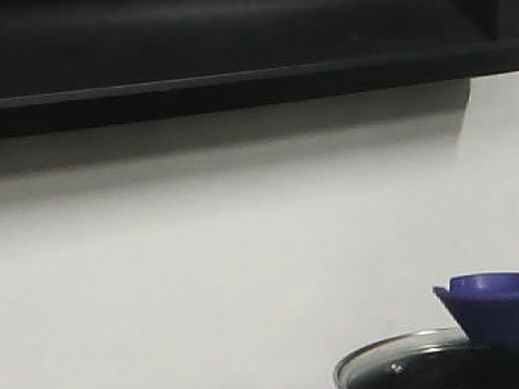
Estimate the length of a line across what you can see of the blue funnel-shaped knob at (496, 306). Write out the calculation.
Real size ≈ 3.9 cm
Opposite edges: (496, 273), (496, 344)
Size in pixels = 344 − 273 = 71 px
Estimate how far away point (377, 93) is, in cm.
64.9
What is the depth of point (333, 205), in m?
0.652
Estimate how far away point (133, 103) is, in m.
0.507
